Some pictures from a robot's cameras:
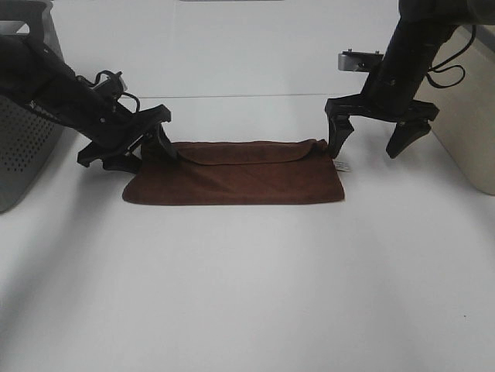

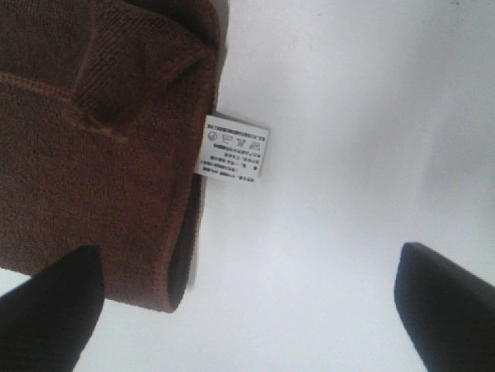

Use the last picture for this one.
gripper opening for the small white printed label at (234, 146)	2.6 cm.
